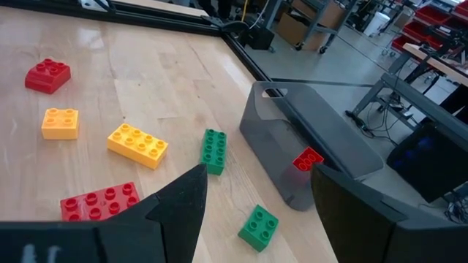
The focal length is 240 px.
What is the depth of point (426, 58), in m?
1.780
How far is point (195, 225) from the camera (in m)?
0.086
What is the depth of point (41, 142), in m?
0.262
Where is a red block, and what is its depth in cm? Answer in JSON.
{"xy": [98, 204], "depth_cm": 22.0}
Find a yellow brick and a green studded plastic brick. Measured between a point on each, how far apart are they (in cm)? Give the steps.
Yellow brick: pixel (130, 142), depth ≈ 27.7 cm
Green studded plastic brick: pixel (257, 231), depth ≈ 25.8 cm
Offset in the image plane ≈ 17.5 cm
Depth offset = 27.7 - 25.8 = 1.9 cm
Straight-line distance = sqrt(offset in the image plane^2 + depth offset^2) = sqrt(17.5^2 + 1.9^2) = 17.6 cm
